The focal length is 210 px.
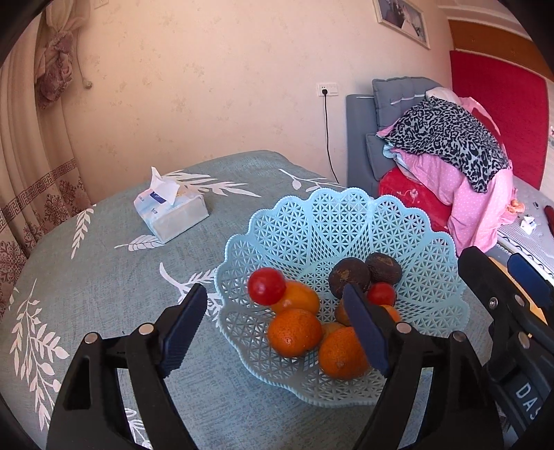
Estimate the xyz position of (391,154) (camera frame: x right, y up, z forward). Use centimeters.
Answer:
(75.8, 48.1, 117.5)

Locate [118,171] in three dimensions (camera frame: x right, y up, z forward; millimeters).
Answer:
(-797, 290, 846)

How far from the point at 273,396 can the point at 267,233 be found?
0.157m

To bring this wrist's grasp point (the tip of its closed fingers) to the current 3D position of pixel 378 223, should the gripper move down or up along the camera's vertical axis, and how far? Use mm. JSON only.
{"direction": "up", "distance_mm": 41}

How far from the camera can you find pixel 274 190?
378mm

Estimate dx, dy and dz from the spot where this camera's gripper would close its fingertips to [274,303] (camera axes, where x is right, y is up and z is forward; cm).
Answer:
(0.0, -2.4, 2.9)

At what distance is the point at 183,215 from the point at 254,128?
96.1 cm

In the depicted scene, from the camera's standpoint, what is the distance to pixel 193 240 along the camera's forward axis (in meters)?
0.285

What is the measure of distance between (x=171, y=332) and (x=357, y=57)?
5.833ft

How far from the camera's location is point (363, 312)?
0.084 metres

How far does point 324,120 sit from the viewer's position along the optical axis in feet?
4.135

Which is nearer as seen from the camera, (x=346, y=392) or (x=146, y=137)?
(x=346, y=392)

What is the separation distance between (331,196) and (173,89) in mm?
1020

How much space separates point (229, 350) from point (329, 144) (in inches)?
57.40

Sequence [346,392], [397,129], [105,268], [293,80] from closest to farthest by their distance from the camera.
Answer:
[346,392]
[105,268]
[293,80]
[397,129]

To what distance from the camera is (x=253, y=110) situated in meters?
1.039

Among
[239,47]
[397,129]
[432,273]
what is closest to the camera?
[432,273]

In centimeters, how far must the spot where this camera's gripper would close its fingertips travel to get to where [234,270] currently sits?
6.0

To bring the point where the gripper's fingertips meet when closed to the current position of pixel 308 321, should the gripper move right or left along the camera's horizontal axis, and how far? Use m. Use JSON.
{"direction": "right", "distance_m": 0.023}

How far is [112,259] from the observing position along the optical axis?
265 millimetres

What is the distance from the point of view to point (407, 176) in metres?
1.122

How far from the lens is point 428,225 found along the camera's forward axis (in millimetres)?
175

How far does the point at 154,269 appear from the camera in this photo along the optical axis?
245 millimetres

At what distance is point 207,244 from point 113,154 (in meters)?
0.966

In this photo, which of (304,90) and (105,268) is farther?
(304,90)

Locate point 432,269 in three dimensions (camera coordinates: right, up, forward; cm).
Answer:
(15.0, -3.9, 15.9)

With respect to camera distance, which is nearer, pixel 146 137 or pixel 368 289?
pixel 368 289
